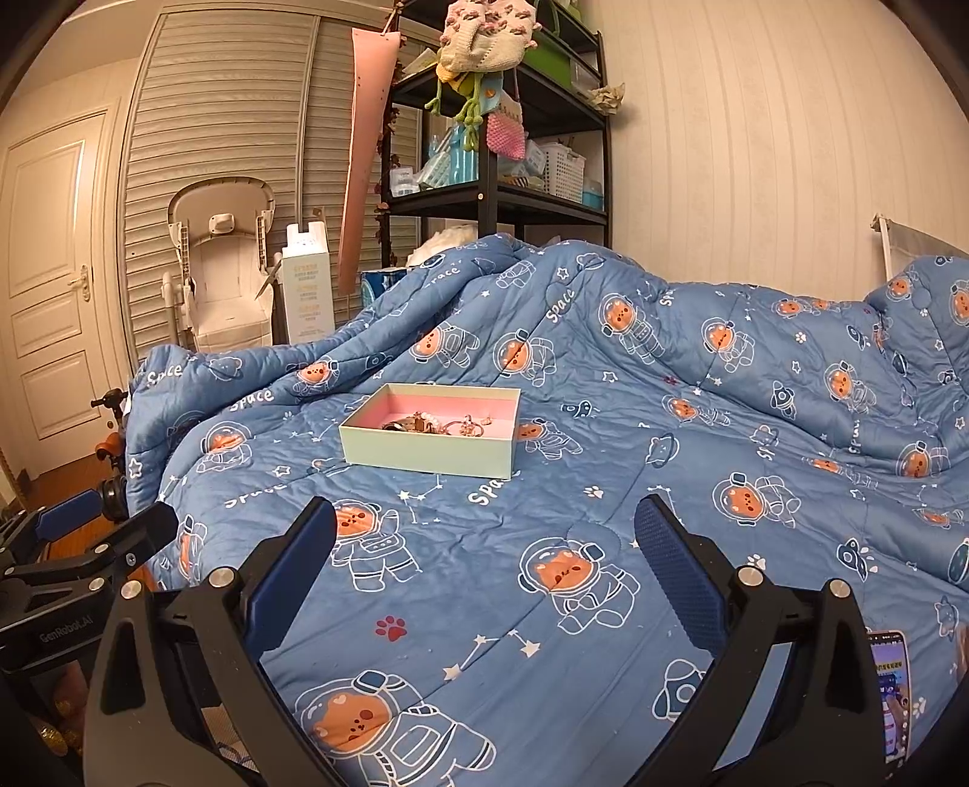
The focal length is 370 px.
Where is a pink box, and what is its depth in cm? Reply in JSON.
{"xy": [452, 454], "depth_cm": 39.3}
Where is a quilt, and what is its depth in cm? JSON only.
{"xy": [482, 632], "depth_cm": 21.2}
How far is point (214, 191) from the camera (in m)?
1.059
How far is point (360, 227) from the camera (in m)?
1.019
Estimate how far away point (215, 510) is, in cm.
29.3
